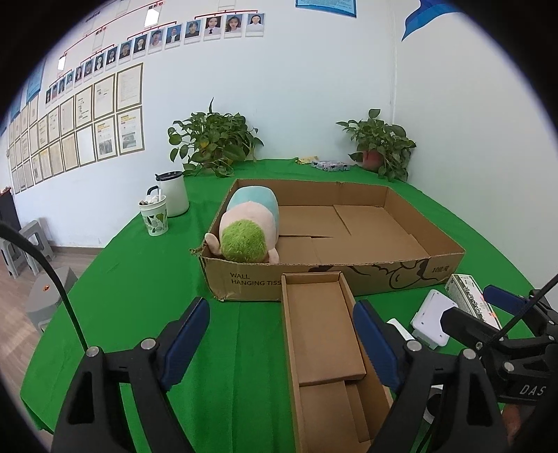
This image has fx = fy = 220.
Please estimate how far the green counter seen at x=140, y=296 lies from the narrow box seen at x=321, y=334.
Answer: 27.6 centimetres
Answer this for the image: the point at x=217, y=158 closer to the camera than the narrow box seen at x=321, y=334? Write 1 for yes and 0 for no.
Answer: 0
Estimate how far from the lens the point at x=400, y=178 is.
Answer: 103.5 centimetres
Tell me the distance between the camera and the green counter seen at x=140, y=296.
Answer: 27.7 centimetres
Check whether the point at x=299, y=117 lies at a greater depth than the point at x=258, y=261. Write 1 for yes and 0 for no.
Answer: 1
